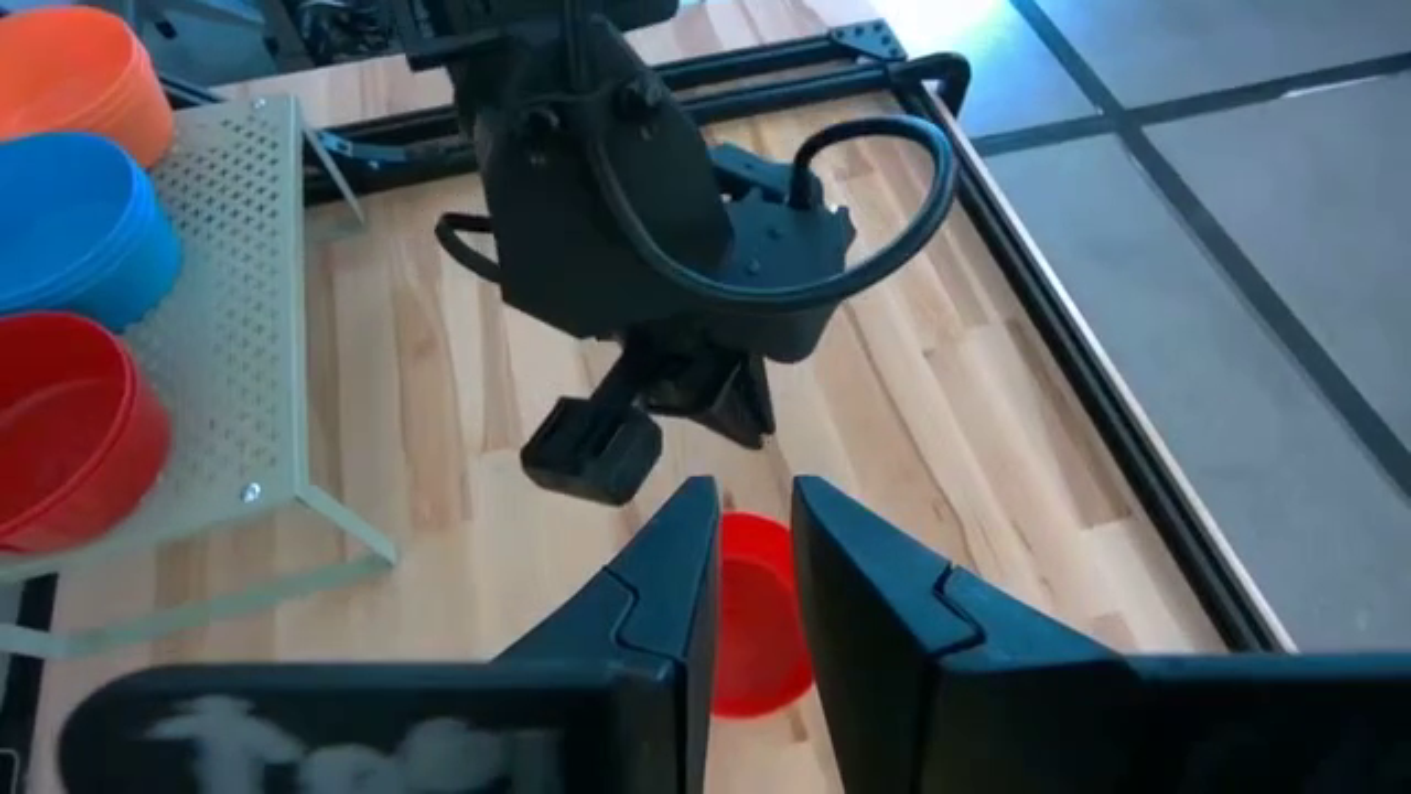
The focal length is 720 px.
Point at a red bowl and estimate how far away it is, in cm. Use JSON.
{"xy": [84, 426], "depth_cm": 36.4}
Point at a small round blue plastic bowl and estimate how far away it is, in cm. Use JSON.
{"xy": [104, 283], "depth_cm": 37.4}
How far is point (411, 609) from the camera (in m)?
0.465
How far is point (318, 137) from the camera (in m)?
0.597
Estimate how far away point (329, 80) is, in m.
0.710
